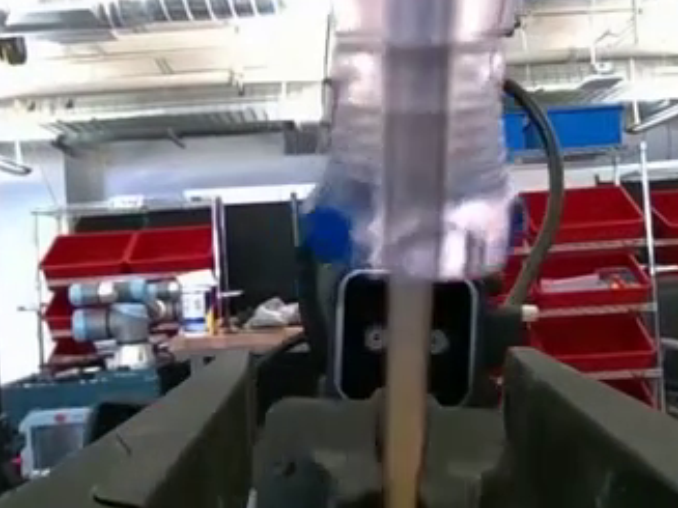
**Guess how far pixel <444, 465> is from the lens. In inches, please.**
Roughly 6.0in from the viewpoint.

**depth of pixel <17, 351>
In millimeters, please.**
Around 4342mm.

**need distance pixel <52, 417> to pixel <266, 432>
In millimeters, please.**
Close to 2244mm.

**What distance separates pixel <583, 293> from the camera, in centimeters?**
The depth is 338.6cm.

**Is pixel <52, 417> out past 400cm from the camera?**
No

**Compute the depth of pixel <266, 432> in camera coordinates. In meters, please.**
The camera is 0.173m from pixel <266, 432>.

